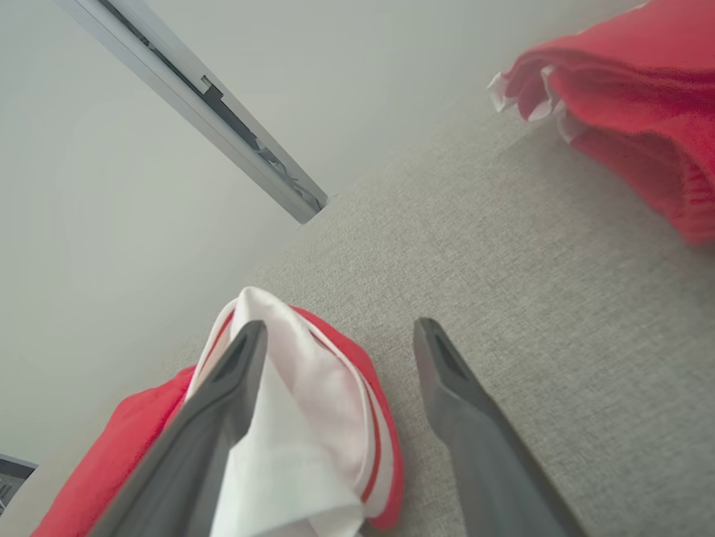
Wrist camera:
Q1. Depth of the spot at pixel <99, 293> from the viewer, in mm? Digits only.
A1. 662

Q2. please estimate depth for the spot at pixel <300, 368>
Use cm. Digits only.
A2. 13.6

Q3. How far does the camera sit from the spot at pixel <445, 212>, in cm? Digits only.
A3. 21.8

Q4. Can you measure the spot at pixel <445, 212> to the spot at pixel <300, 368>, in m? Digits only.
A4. 0.130

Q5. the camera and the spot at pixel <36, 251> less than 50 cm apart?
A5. No

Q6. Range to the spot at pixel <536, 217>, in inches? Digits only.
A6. 6.8

